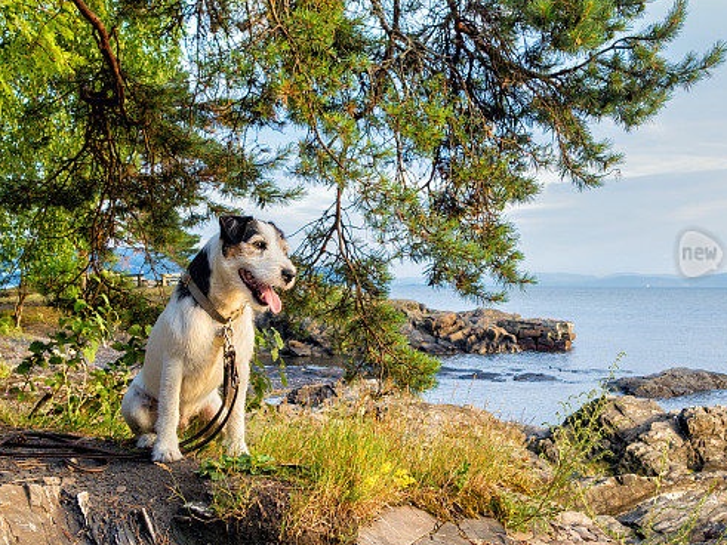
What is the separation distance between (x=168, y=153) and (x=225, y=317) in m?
5.13

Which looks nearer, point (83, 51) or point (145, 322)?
point (145, 322)

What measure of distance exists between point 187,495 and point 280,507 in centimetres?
63

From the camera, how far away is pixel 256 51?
702 cm

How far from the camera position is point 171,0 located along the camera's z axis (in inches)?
358

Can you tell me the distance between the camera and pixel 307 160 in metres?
6.96

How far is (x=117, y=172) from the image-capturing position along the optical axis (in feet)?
30.1

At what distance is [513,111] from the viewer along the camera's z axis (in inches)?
375

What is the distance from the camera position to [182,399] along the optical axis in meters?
4.69

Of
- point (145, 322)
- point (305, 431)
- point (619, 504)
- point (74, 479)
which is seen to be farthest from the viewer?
point (619, 504)

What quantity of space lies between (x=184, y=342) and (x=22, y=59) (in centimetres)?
1327

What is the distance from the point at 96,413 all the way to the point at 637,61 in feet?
24.8

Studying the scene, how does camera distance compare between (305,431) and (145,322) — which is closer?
(305,431)

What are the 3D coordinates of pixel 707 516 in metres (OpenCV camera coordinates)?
(6.06, 4.29, 11.59)

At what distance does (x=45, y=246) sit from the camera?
34.9 feet

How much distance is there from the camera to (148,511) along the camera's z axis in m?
4.21

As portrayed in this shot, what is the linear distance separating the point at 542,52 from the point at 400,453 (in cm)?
573

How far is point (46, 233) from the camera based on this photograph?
33.0 feet

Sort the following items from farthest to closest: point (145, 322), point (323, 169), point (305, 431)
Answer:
point (145, 322)
point (323, 169)
point (305, 431)

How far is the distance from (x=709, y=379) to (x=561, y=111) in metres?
27.1

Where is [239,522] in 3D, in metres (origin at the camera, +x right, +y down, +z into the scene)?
(-0.73, 1.47, 4.10)

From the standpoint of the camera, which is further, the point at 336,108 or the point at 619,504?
the point at 619,504

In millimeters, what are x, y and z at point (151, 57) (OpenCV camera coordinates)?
(-6871, -7056, 22486)
